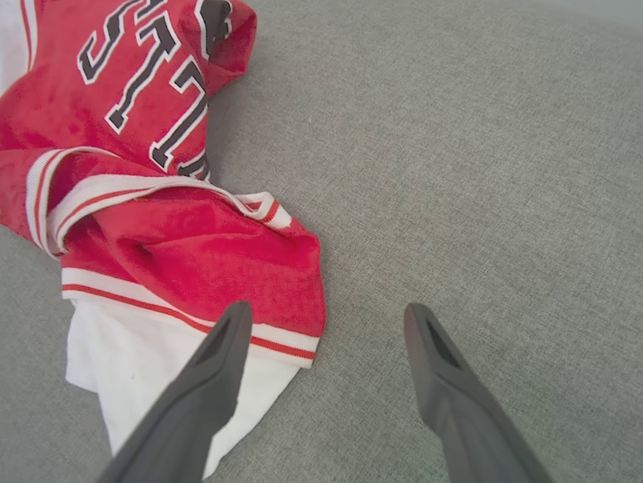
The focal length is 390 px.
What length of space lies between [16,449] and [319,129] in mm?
269

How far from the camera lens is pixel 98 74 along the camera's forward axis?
226 mm

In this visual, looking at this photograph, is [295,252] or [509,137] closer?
[295,252]

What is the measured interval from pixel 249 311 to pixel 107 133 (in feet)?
0.60

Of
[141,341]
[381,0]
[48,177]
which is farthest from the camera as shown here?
[381,0]

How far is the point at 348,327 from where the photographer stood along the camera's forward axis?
190mm

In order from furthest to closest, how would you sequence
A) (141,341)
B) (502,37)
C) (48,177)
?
(502,37)
(48,177)
(141,341)

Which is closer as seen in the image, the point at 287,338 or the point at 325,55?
the point at 287,338

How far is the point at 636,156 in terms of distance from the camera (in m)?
0.20

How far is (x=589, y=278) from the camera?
0.18m

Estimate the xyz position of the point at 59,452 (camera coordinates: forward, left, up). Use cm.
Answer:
(20.6, 14.9, -11.9)

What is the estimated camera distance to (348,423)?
0.17m

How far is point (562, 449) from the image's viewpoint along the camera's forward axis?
0.15 meters

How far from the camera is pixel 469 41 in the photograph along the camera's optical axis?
276 mm

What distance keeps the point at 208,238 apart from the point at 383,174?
104mm

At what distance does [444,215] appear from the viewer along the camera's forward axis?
0.21m

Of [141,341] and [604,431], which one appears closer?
[604,431]

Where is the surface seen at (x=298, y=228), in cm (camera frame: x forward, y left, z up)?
(19.4, 1.2, 0.6)

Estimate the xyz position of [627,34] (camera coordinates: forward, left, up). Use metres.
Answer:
(0.261, -0.204, 0.138)

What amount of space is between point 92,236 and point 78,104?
0.255 ft

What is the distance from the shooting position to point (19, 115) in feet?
0.81

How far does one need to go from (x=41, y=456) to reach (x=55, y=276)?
0.363 ft

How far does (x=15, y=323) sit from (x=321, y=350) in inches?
8.34
